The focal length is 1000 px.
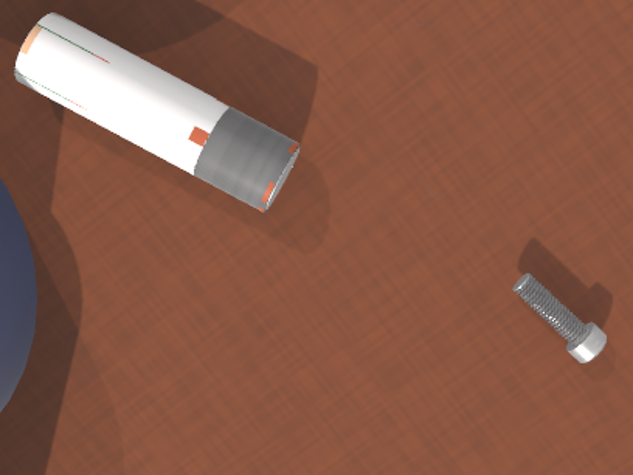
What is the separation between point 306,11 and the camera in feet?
0.777

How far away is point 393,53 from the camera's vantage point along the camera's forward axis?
236mm

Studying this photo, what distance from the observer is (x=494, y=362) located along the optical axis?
0.248 meters

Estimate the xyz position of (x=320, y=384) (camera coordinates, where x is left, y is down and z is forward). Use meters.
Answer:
(-0.001, 0.037, 0.255)

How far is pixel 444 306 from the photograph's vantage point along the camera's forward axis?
0.809ft

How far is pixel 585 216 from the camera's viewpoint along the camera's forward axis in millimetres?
238

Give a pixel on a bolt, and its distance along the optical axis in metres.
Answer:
[562,320], 0.237 metres

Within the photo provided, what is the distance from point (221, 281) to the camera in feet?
0.829

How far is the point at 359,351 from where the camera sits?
0.252 metres

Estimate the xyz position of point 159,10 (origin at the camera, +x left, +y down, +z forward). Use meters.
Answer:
(0.038, -0.055, 0.241)

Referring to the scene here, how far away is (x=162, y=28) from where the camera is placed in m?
0.242

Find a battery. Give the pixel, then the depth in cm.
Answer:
(155, 110), 22.8 cm
